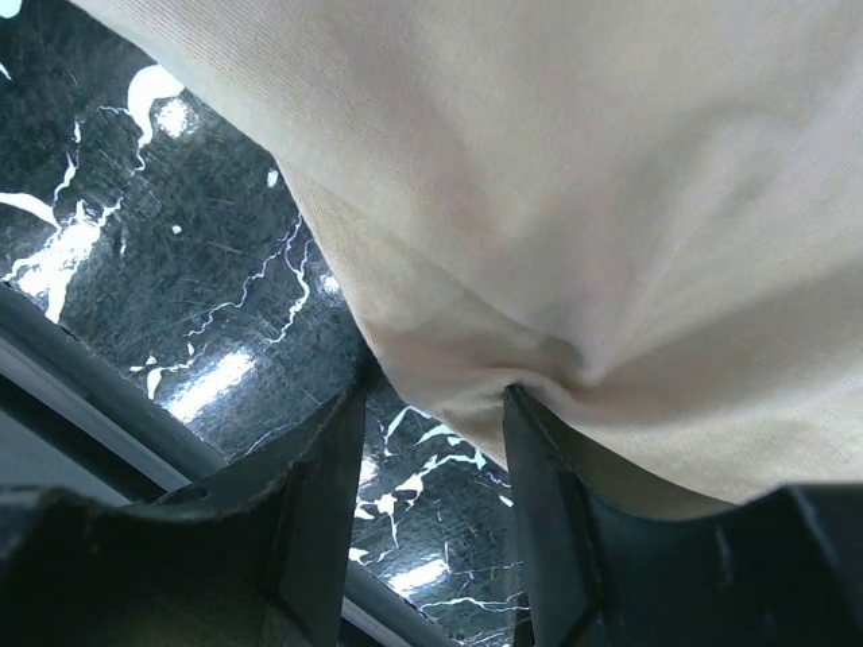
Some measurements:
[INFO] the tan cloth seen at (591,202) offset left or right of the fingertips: right by 3.7cm
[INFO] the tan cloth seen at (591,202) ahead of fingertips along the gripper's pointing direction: 1.8cm
